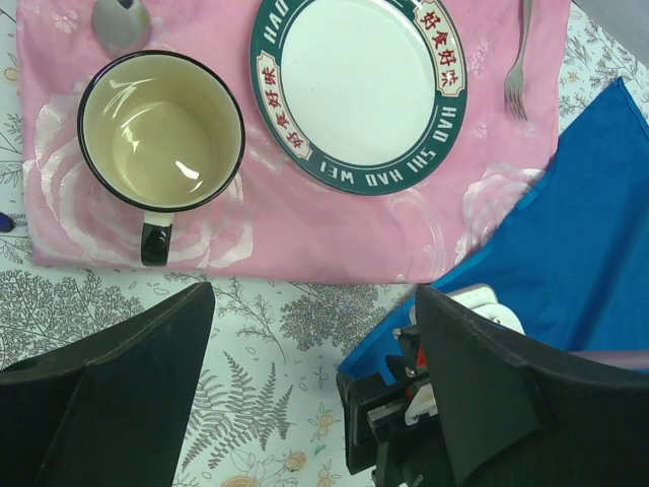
Query: Which has the larger distance to the camera, the pink mat near (303, 218) or the silver fork near (516, 77)?
Result: It's the silver fork.
Query: I'd like to know the width of the cream mug near (162, 132). Roughly is fine.
Result: About 9 cm, judging by the image.
Query: I'm wondering how far the silver fork near (516, 77) is from the green-rimmed plate near (360, 85). Roughly is fine.
Result: Around 18 cm.
